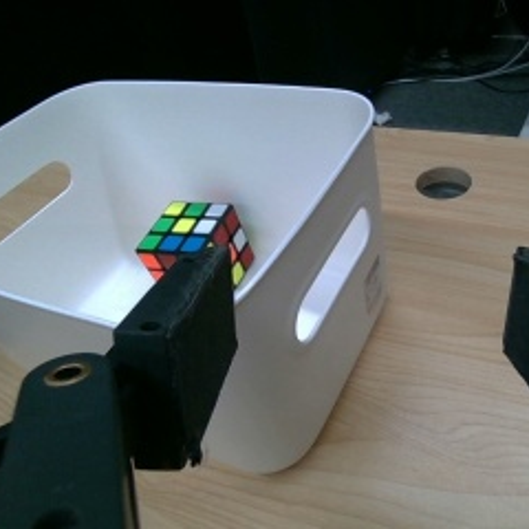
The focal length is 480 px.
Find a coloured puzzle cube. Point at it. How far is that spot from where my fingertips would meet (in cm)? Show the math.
Where the fingertips would meet: at (369, 292), depth: about 11.2 cm
Coloured puzzle cube: at (197, 225), depth: about 34.6 cm
Ahead = object depth - fingertip depth = 34.6 - 11.2 = 23.4 cm
Right of the fingertips: about -10.6 cm
Down from the fingertips: about -3.4 cm
Total distance = sqrt(ahead^2 + right^2 + down^2) = sqrt(23.4^2 + (-10.6)^2 + (-3.4)^2) = 25.9 cm
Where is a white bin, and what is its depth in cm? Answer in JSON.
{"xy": [263, 148], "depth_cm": 32.7}
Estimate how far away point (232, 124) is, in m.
0.33
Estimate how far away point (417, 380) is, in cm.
29.9
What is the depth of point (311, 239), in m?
0.20
